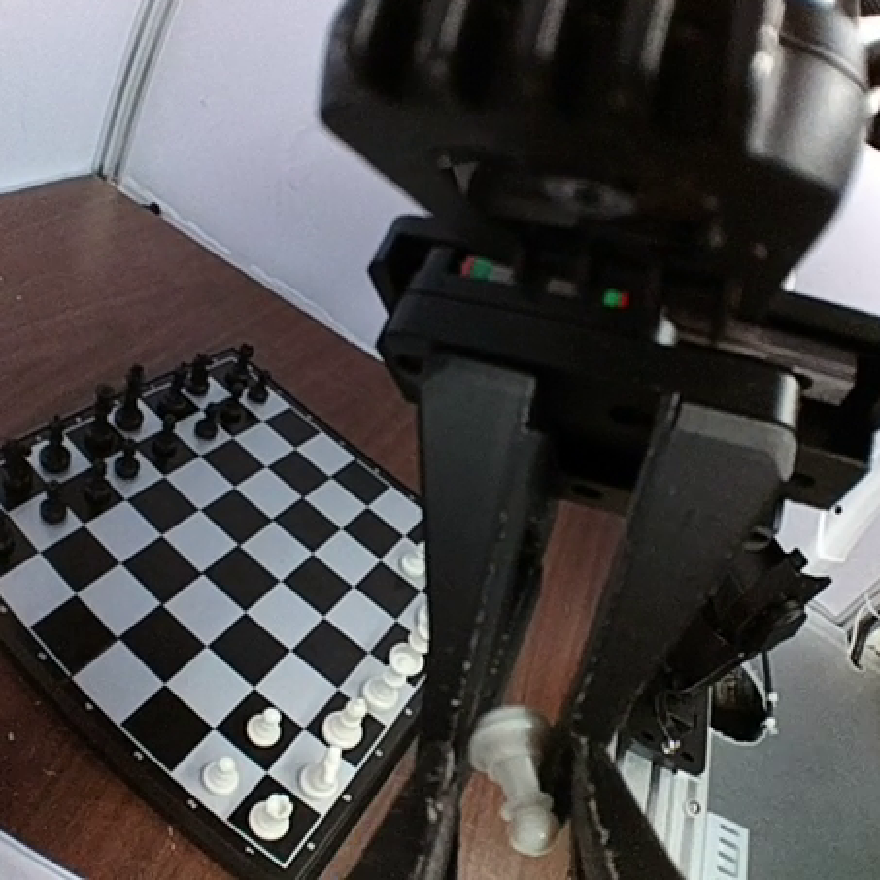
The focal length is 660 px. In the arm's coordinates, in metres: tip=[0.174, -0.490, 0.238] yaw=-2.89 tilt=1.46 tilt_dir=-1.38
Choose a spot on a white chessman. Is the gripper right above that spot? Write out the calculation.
White chessman: at (507, 739)
Going straight down, the gripper lands at: (511, 777)
Offset right in the picture ≈ -0.001 m
Offset up in the picture ≈ 0.007 m
Picture right, in the arm's axes = (cos(yaw), sin(yaw)) = (cos(-2.89), sin(-2.89)) = (-0.969, -0.249)
Picture up, in the arm's axes = (-sin(yaw), cos(yaw)) = (0.249, -0.969)
Move = offset right * picture right + offset up * picture up = -0.001 * (-0.969, -0.249) + 0.007 * (0.249, -0.969) = (0.003, -0.007) m
Target = tip + move = (0.174, -0.490) + (0.003, -0.007) = (0.177, -0.497) m
Length of the move = sqrt(0.003^2 + (-0.007)^2) = 0.008 m
Lined up (within 0.02 m)? 0.008 < 0.02, so yes
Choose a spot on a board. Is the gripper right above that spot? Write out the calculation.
Board: at (232, 589)
Going straight down, the gripper lands at: (511, 777)
Offset right in the picture ≈ -0.066 m
Offset up in the picture ≈ 0.177 m
Picture right, in the arm's axes = (cos(yaw), sin(yaw)) = (cos(-2.89), sin(-2.89)) = (-0.969, -0.249)
Picture up, in the arm's axes = (-sin(yaw), cos(yaw)) = (0.249, -0.969)
Move = offset right * picture right + offset up * picture up = -0.066 * (-0.969, -0.249) + 0.177 * (0.249, -0.969) = (0.108, -0.155) m
Target = tip + move = (0.174, -0.490) + (0.108, -0.155) = (0.282, -0.645) m
Length of the move = sqrt(0.108^2 + (-0.155)^2) = 0.189 m
Lined up (within 0.02 m)? 0.189 >= 0.02, so no
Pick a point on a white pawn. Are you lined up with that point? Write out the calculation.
White pawn: at (263, 725)
Going straight down, the gripper lands at: (511, 777)
Offset right in the picture ≈ -0.028 m
Offset up in the picture ≈ 0.105 m
Picture right, in the arm's axes = (cos(yaw), sin(yaw)) = (cos(-2.89), sin(-2.89)) = (-0.969, -0.249)
Picture up, in the arm's axes = (-sin(yaw), cos(yaw)) = (0.249, -0.969)
Move = offset right * picture right + offset up * picture up = -0.028 * (-0.969, -0.249) + 0.105 * (0.249, -0.969) = (0.053, -0.095) m
Target = tip + move = (0.174, -0.490) + (0.053, -0.095) = (0.227, -0.585) m
Length of the move = sqrt(0.053^2 + (-0.095)^2) = 0.109 m
Lined up (within 0.02 m)? 0.109 >= 0.02, so no
